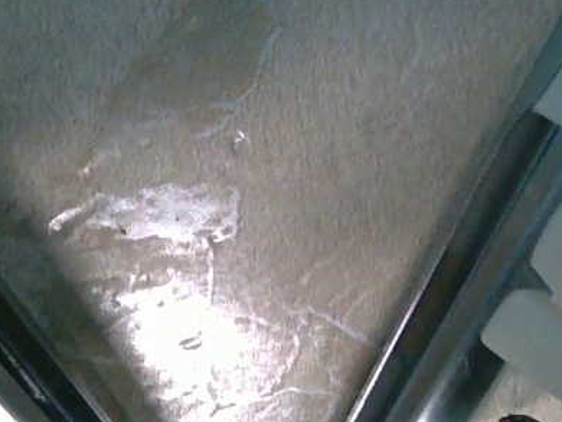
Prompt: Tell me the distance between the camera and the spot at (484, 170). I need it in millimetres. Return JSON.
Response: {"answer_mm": 83}

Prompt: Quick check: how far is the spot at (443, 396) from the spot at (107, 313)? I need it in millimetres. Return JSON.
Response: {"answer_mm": 52}

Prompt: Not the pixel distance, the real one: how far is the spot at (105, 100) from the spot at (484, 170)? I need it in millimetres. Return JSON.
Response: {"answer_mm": 53}

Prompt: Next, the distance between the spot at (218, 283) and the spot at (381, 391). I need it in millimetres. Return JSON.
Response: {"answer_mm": 34}

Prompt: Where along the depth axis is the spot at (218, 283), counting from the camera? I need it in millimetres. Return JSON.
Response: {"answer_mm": 88}

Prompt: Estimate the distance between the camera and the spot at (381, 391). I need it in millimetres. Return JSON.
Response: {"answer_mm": 96}

